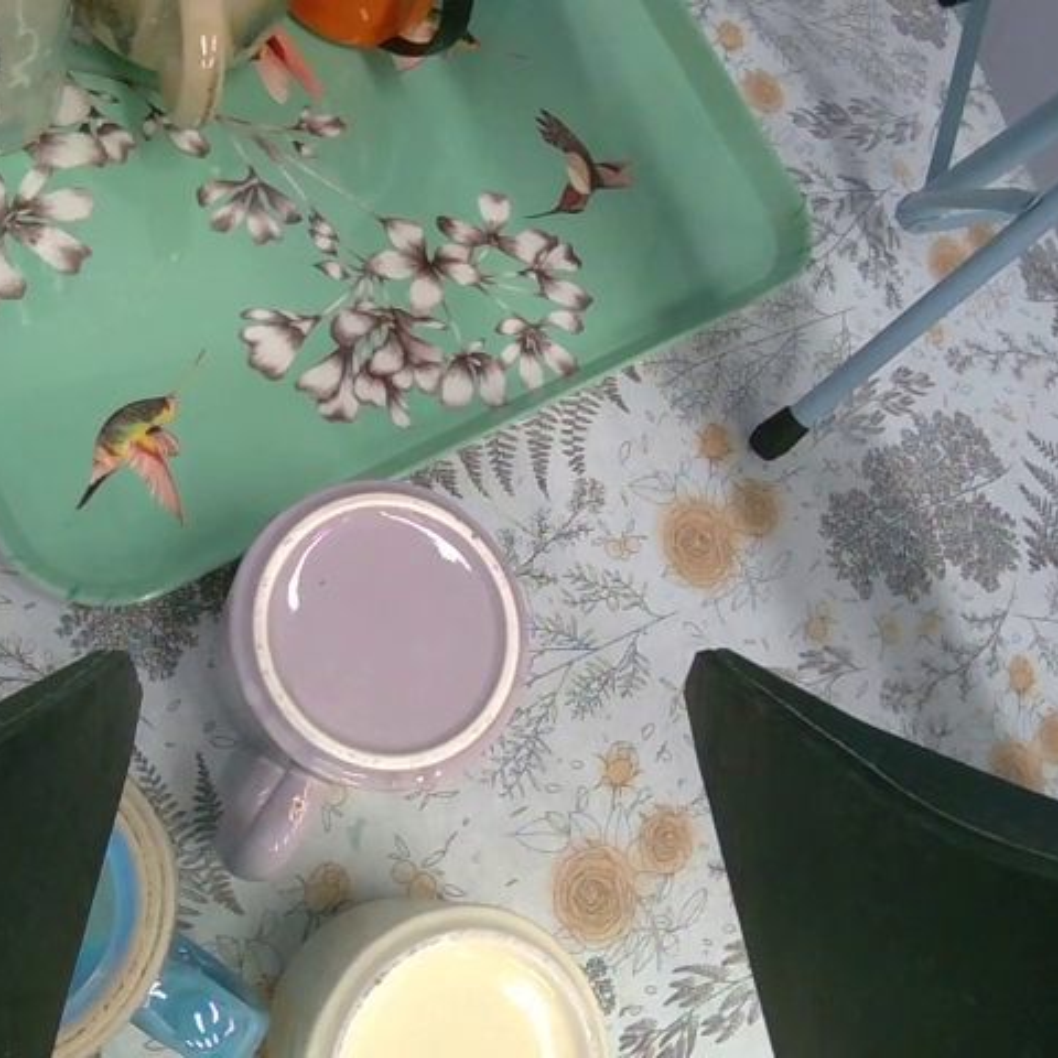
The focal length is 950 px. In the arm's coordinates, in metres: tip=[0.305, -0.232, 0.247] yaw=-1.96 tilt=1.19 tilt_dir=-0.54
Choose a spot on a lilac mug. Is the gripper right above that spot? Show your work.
Lilac mug: pixel (378, 600)
Going straight down, the gripper lands at: (205, 751)
Gap right in the image ≈ 0.040 m
Gap up in the image ≈ 0.044 m
Image right, in the arm's axes = (cos(yaw), sin(yaw)) = (cos(-1.96), sin(-1.96)) = (-0.379, -0.925)
Image up, in the arm's axes = (-sin(yaw), cos(yaw)) = (0.925, -0.379)
Move = gap right × image right + gap up × image up = 0.040 × (-0.379, -0.925) + 0.044 × (0.925, -0.379) = (0.026, -0.054) m
New position = tip + move = (0.305, -0.232) + (0.026, -0.054) = (0.331, -0.286) m
Distance to move = √(0.026² + (-0.054)²) = 0.060 m
Lined up (within 0.02 m)? 0.060 ≥ 0.02, so no
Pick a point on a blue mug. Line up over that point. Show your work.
Blue mug: pixel (150, 981)
Going straight down, the gripper lands at: (205, 751)
Gap right in the image ≈ -0.025 m
Gap up in the image ≈ -0.064 m
Image right, in the arm's axes = (cos(yaw), sin(yaw)) = (cos(-1.96), sin(-1.96)) = (-0.379, -0.925)
Image up, in the arm's axes = (-sin(yaw), cos(yaw)) = (0.925, -0.379)
Move = gap right × image right + gap up × image up = -0.025 × (-0.379, -0.925) + (-0.064) × (0.925, -0.379) = (-0.050, 0.047) m
New position = tip + move = (0.305, -0.232) + (-0.050, 0.047) = (0.255, -0.185) m
Distance to move = √((-0.050)² + 0.047²) = 0.069 m
Already lined up (within 0.02 m)? 0.069 ≥ 0.02, so no
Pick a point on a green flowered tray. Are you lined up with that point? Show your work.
Green flowered tray: pixel (314, 241)
Going straight down, the gripper lands at: (205, 751)
Gap right in the image ≈ 0.031 m
Gap up in the image ≈ 0.223 m
Image right, in the arm's axes = (cos(yaw), sin(yaw)) = (cos(-1.96), sin(-1.96)) = (-0.379, -0.925)
Image up, in the arm's axes = (-sin(yaw), cos(yaw)) = (0.925, -0.379)
Move = gap right × image right + gap up × image up = 0.031 × (-0.379, -0.925) + 0.223 × (0.925, -0.379) = (0.195, -0.113) m
New position = tip + move = (0.305, -0.232) + (0.195, -0.113) = (0.500, -0.345) m
Distance to move = √(0.195² + (-0.113)²) = 0.225 m
Lined up (within 0.02 m)? 0.225 ≥ 0.02, so no
